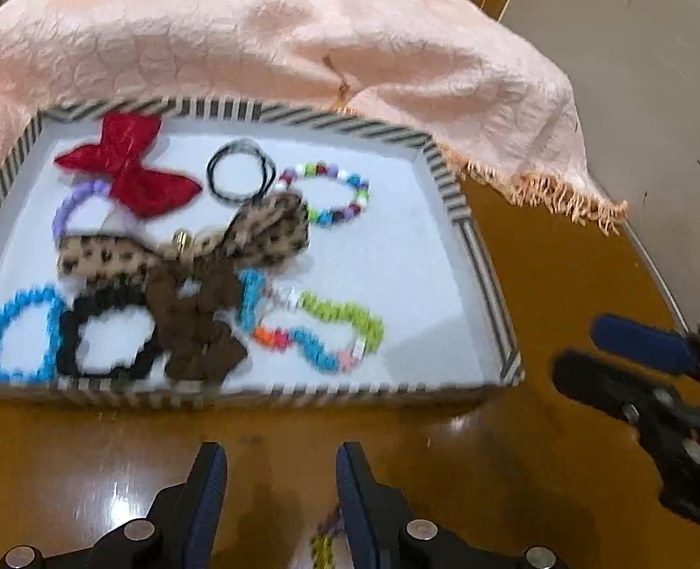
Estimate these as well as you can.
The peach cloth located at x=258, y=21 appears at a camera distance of 11.4 in.
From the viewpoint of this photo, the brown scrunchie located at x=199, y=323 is 7.5 in away.
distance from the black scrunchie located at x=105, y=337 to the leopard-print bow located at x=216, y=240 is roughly 3.2 in
